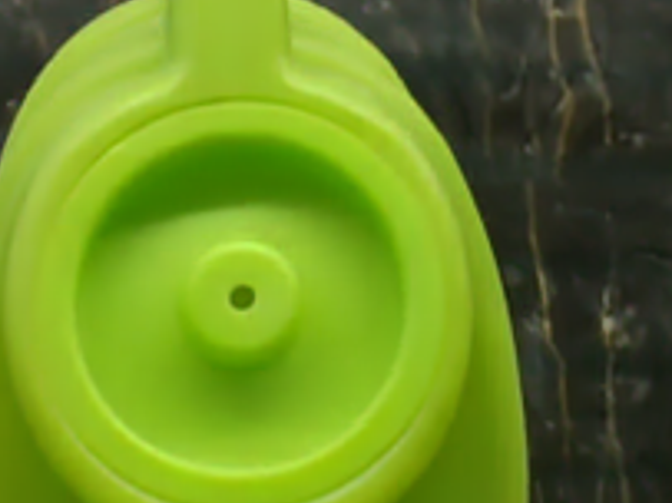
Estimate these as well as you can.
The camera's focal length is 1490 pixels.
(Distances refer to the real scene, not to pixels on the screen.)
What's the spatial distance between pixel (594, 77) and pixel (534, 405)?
Approx. 13.8 centimetres

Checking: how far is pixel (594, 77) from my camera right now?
Approx. 61.6 centimetres

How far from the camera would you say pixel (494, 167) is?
Approx. 59.7 centimetres

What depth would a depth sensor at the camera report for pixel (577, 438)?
Approx. 58.3 centimetres

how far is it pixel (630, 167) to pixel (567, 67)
Approx. 4.8 centimetres

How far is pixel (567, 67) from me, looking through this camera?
Approx. 61.4 centimetres

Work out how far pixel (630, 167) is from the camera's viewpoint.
Approx. 61.1 centimetres

